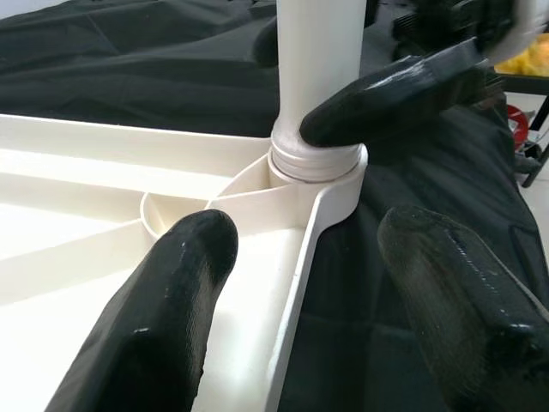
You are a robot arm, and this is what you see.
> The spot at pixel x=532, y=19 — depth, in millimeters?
I'd say 145 mm.
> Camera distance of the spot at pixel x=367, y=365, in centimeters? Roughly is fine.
Roughly 14 cm from the viewpoint.
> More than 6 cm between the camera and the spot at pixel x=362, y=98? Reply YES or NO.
YES
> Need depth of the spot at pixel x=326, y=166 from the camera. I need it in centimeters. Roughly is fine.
The spot at pixel x=326, y=166 sits about 17 cm away.
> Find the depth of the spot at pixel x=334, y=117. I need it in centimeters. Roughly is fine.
Maybe 14 cm.
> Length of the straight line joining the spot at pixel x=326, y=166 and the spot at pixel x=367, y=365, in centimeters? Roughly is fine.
Looks like 9 cm.
